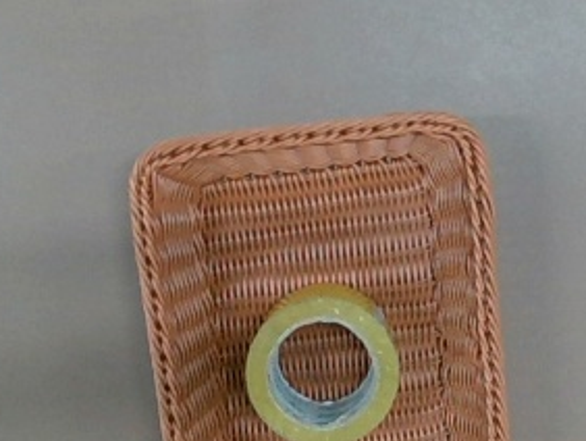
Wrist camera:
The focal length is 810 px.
**Question:** Judging from the image, how far is the surface at x=258, y=9 from the surface at x=283, y=48, in cm? Just the number.
**Answer:** 3.3

**Question:** Estimate the distance between the camera and the surface at x=314, y=179. Report lengths in cm. Just the number.
**Answer:** 60.3

**Question:** Quick one: depth of the surface at x=530, y=9, in cm? Just the number.
**Answer:** 57.6

**Question:** What's the range from the camera to the surface at x=283, y=48, in cm? Just the number.
**Answer:** 59.6

**Question:** Range to the surface at x=196, y=80, in cm? Just the number.
**Answer:** 60.5

**Question:** Report the depth value at the surface at x=258, y=9. Report lengths in cm. Just the number.
**Answer:** 59.4

**Question:** how far away is the surface at x=503, y=275 from the camera in this shot
Report lengths in cm. Just the number.
**Answer:** 60.4

